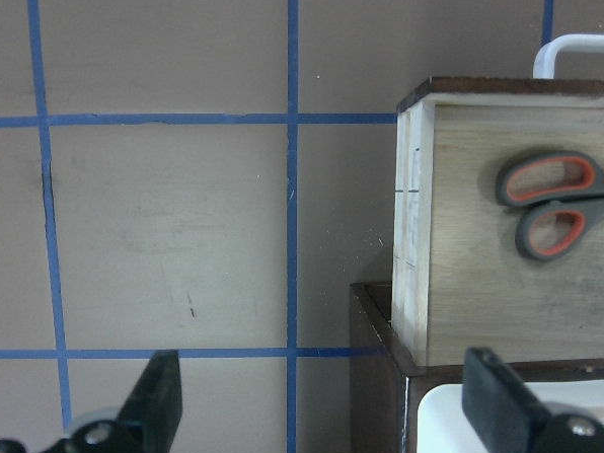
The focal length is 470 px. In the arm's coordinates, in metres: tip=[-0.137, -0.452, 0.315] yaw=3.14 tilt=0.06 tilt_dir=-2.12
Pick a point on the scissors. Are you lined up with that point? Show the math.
Scissors: pixel (557, 183)
Spot straight below the gripper: (297, 229)
Gap right in the picture ≈ 0.184 m
Gap up in the picture ≈ 0.045 m
Picture right, in the arm's axes = (cos(yaw), sin(yaw)) = (cos(3.14), sin(3.14)) = (-1.000, 0.002)
Picture up, in the arm's axes = (-sin(yaw), cos(yaw)) = (-0.002, -1.000)
Move = gap right × picture right + gap up × picture up = 0.184 × (-1.000, 0.002) + 0.045 × (-0.002, -1.000) = (-0.184, -0.045) m
Goal = tip + move = (-0.137, -0.452) + (-0.184, -0.045) = (-0.321, -0.497) m
Distance to move = √((-0.184)² + (-0.045)²) = 0.189 m
Lined up (within 0.02 m)? 0.189 ≥ 0.02, so no
